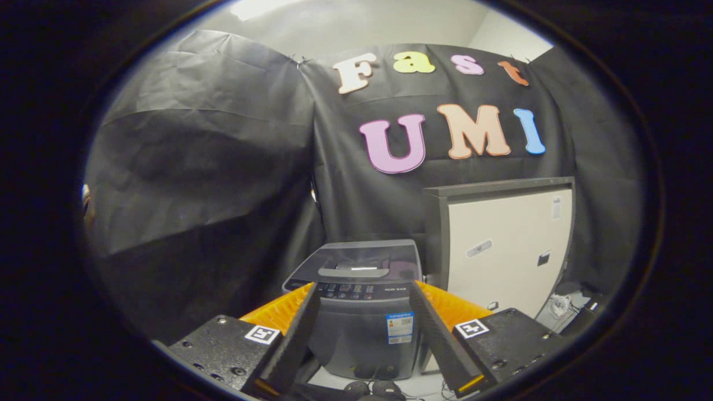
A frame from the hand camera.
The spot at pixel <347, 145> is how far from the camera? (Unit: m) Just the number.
0.330

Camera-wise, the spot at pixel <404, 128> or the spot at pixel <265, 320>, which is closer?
spot at pixel <265, 320>

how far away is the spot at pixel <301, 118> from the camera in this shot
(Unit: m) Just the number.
0.334

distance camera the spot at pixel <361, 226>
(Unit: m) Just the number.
0.336

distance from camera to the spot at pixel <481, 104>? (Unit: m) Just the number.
0.232

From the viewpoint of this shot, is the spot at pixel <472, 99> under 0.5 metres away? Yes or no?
yes

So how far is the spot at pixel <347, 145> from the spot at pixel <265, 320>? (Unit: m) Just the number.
0.319

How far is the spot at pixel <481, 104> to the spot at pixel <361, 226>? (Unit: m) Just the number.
0.337

